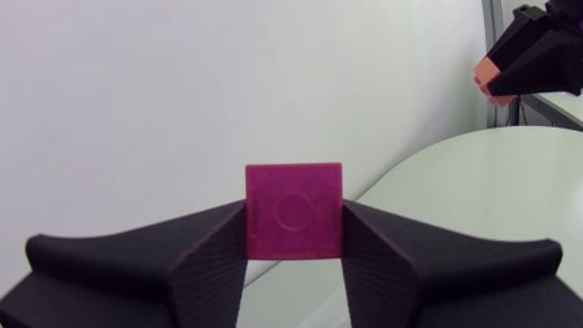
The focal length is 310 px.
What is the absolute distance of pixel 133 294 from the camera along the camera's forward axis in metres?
0.043

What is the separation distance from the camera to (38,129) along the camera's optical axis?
12.58 inches

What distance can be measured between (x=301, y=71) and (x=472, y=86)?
110.3 centimetres

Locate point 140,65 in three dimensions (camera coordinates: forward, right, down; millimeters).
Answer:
(397, -224, -139)

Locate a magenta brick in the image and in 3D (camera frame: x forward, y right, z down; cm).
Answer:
[294,212], at (10.0, 0.1, 1.6)

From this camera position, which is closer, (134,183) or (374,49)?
(134,183)

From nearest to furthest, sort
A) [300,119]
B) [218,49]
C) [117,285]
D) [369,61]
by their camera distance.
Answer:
[117,285], [218,49], [300,119], [369,61]

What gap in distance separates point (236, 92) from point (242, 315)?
42.5 centimetres

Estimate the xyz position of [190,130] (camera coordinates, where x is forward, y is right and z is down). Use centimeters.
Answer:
(47.7, -16.3, -5.1)

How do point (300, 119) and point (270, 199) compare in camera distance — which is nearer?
point (270, 199)

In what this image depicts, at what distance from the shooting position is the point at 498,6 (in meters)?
0.688

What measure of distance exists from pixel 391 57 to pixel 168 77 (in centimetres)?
60.0

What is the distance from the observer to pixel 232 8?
46.5 cm

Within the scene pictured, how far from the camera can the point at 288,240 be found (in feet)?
0.330

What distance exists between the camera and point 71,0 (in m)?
0.299

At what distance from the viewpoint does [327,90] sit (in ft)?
2.129

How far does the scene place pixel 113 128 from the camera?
1.295ft

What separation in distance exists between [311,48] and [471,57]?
1.032 meters
